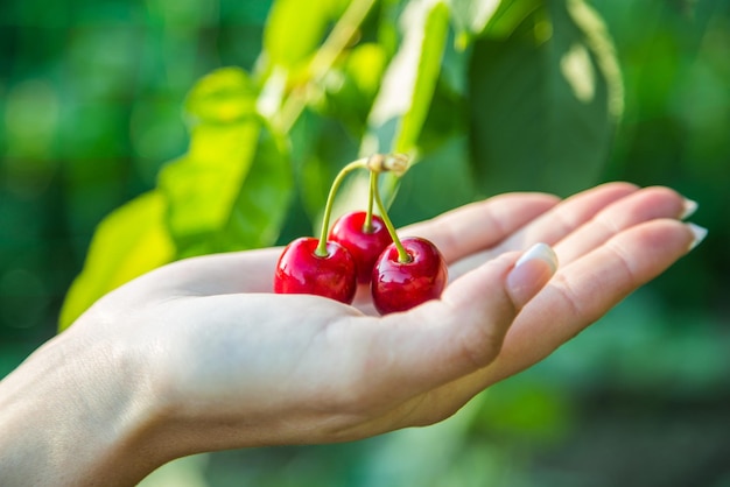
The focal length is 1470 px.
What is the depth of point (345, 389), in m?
0.326
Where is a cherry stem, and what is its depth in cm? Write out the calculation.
Pixel: (331, 203)
Endpoints: (315, 254), (352, 161)
Apparent size = √((352 - 315)² + (254 - 161)²) = 100 px
True size ≈ 2.7 cm
Depth = focal length × true size / apparent size = 1470 × 2.7 / 100 = 39.7 cm
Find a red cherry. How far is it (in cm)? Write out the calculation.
Pixel: (316, 270)
Endpoints: (276, 263), (355, 277)
Apparent size = √((355 - 276)² + (277 - 263)²) = 80 px
True size ≈ 2.1 cm
Depth = focal length × true size / apparent size = 1470 × 2.1 / 80 = 38.6 cm
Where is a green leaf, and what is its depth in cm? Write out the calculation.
Pixel: (227, 173)
Endpoints: (220, 249), (234, 68)
Apparent size = √((234 - 220)² + (249 - 68)²) = 182 px
True size ≈ 5.1 cm
Depth = focal length × true size / apparent size = 1470 × 5.1 / 182 = 41.2 cm
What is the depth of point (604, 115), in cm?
36.9
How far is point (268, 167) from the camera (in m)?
0.408
